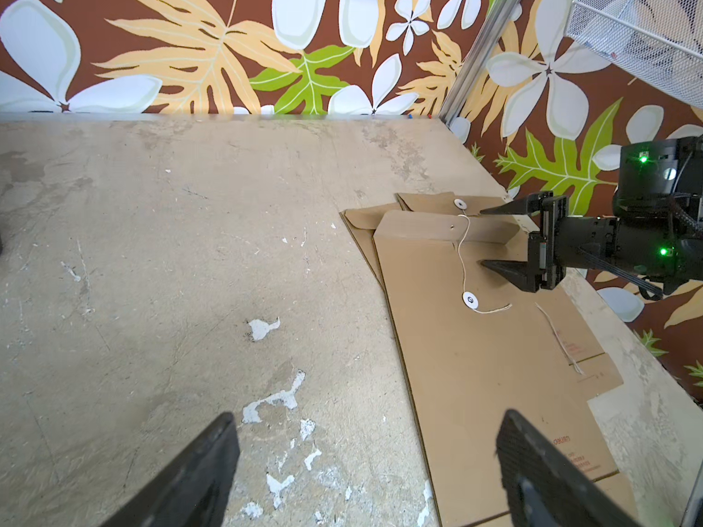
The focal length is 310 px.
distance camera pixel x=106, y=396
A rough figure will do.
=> 10 in
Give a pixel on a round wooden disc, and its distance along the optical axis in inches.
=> can't see any round wooden disc
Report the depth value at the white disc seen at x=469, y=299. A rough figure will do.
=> 16 in
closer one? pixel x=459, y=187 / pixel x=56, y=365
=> pixel x=56, y=365
